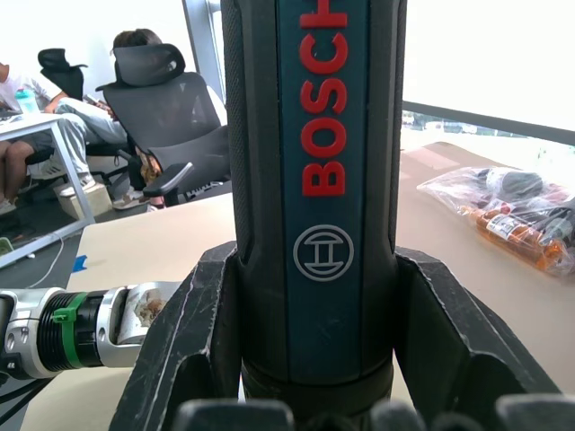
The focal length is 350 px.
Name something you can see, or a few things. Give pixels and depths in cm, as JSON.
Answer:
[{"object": "red label", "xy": [322, 107], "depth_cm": 6.1}]

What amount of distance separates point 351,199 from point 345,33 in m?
0.028

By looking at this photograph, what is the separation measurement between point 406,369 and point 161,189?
1186mm

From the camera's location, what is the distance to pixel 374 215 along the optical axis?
66 millimetres

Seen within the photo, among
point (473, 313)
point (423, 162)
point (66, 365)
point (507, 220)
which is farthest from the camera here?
point (423, 162)

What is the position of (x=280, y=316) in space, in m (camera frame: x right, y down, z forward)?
(-0.001, 0.021, 0.071)

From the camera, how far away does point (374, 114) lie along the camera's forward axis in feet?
0.203

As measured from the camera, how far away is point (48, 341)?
0.813 feet

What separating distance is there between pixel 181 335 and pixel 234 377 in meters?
0.017

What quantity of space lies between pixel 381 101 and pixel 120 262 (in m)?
0.538

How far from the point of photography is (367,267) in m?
0.069

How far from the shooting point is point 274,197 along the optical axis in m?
0.065

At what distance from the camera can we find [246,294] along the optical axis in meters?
0.074

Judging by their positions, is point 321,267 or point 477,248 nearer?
point 321,267

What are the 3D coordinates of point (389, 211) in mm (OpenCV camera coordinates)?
(20, 0, 69)

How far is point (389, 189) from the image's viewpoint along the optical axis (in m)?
0.067

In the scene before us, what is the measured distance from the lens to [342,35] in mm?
59

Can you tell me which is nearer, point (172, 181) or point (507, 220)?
point (507, 220)
